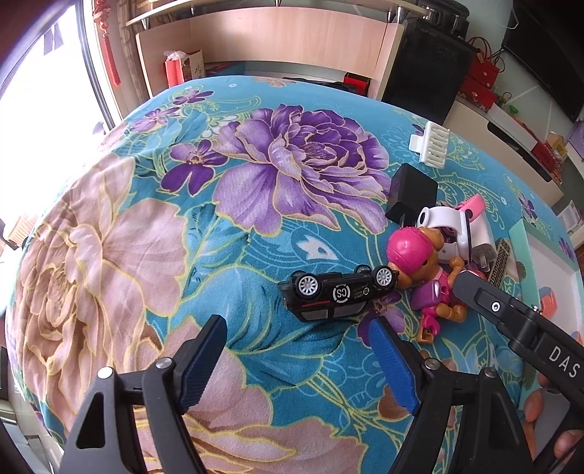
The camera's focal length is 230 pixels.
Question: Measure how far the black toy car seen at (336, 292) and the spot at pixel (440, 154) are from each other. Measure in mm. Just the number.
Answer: 207

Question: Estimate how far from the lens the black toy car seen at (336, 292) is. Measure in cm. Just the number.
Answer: 11.7

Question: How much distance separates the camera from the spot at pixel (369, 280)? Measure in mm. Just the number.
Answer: 121

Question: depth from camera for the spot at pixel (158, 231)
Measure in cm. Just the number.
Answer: 15.5

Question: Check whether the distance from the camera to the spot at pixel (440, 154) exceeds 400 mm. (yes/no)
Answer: No

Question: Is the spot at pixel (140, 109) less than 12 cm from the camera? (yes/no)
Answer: No

